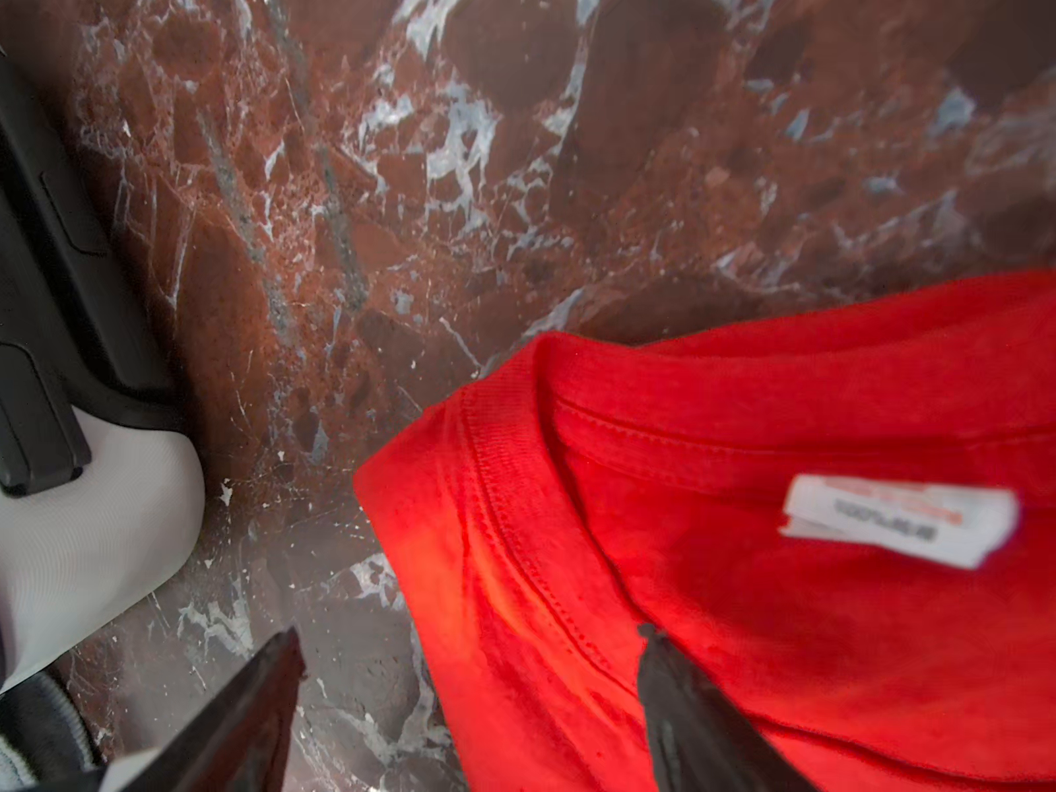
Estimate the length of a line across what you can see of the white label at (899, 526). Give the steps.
Real span ≈ 1.3 cm
Endpoints: (897, 551), (903, 482)
Apparent span = √((903 - 897)² + (551 - 482)²) = 69 px
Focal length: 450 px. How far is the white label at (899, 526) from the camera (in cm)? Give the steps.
Distance = focal length × real span / apparent span = 450 × 1.3 / 69 = 8.5 cm
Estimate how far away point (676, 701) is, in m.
0.076
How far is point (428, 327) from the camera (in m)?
0.147
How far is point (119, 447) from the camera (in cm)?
17.6
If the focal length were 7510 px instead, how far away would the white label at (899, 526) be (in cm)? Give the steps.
Distance = focal length × real span / apparent span = 7510 × 1.3 / 69 = 141.5 cm
